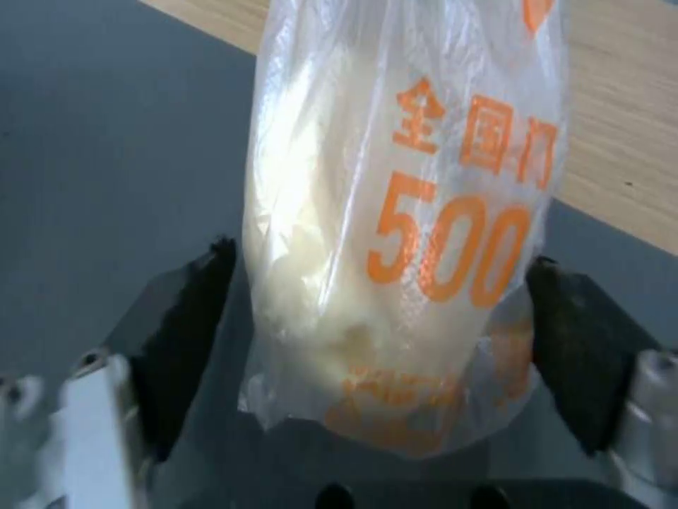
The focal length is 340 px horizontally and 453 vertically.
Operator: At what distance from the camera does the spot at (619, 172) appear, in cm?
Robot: 17.5 centimeters
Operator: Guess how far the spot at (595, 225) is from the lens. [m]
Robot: 0.154 meters
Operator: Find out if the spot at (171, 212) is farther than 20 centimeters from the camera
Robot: No
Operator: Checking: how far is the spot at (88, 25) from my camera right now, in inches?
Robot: 6.4 inches
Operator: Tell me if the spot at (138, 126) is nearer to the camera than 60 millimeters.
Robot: No
